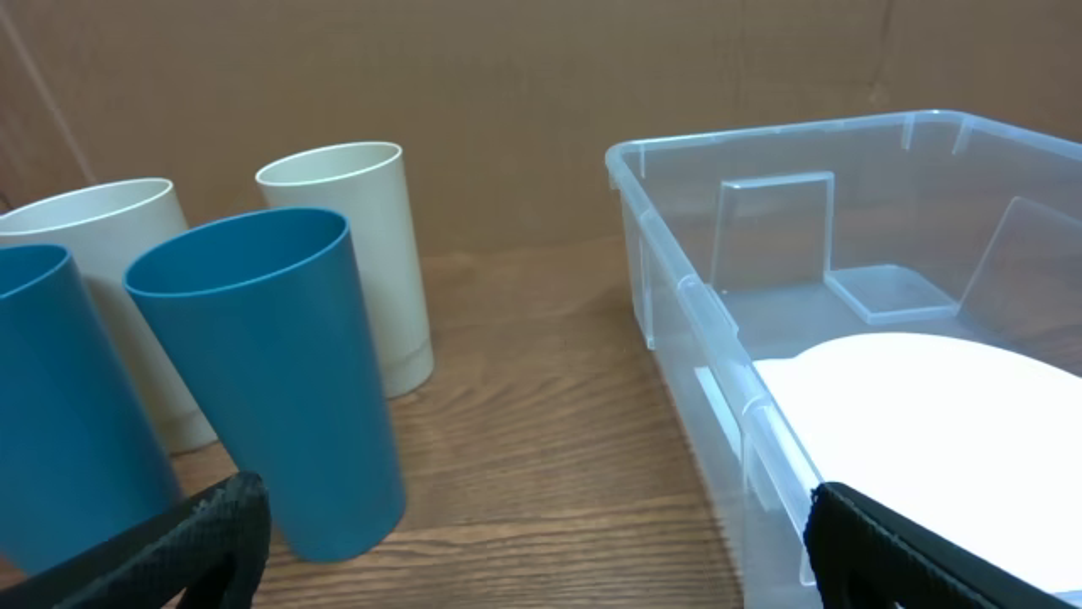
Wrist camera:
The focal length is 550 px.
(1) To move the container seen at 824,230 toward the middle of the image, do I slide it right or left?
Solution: left
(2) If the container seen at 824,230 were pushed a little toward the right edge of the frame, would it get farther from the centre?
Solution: yes
